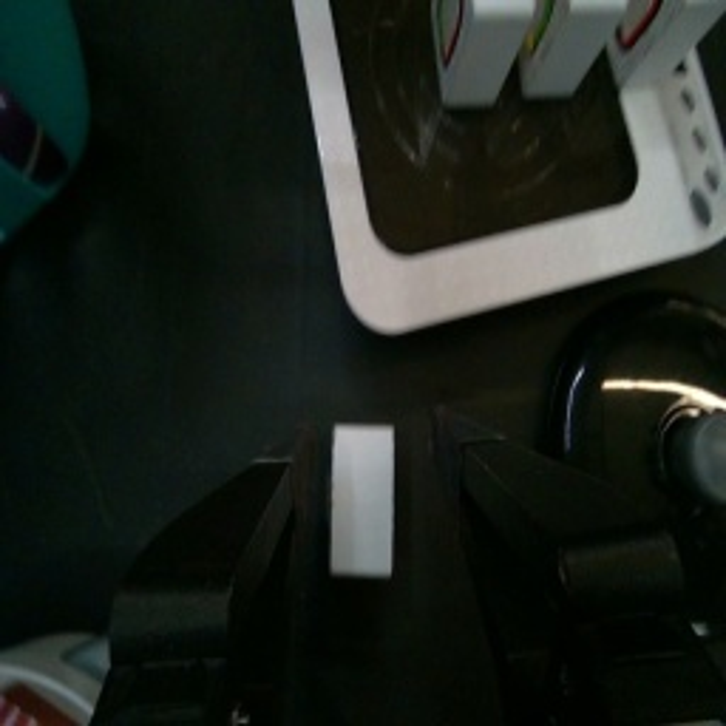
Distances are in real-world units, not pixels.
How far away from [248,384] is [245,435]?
0.01 m

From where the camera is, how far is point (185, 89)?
16.3 cm

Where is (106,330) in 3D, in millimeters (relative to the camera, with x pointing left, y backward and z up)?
(86, -147, 9)

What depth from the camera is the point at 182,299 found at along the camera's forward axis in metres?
0.15

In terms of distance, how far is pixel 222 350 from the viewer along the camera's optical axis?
14.9 cm

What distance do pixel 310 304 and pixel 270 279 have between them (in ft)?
0.05

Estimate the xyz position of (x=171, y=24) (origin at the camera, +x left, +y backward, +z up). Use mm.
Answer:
(73, -166, 97)

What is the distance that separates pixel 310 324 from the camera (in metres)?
0.15

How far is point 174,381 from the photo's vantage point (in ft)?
0.48

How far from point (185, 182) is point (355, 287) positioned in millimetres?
70

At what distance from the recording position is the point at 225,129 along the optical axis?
0.16 metres

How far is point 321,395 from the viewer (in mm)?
148

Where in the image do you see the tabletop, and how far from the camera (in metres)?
[202, 316], 0.150 metres

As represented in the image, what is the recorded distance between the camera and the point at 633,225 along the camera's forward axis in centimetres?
15.3
